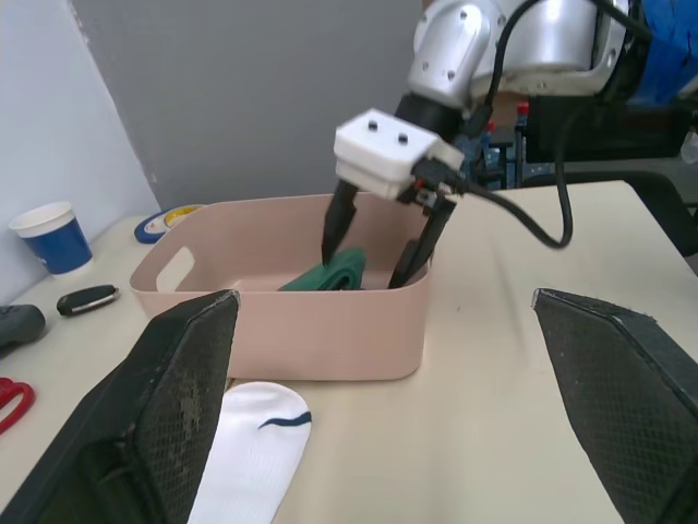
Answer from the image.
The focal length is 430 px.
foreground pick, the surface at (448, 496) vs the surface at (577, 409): The surface at (577, 409).
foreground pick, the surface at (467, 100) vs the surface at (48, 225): The surface at (467, 100).
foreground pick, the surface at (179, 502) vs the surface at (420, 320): The surface at (179, 502).
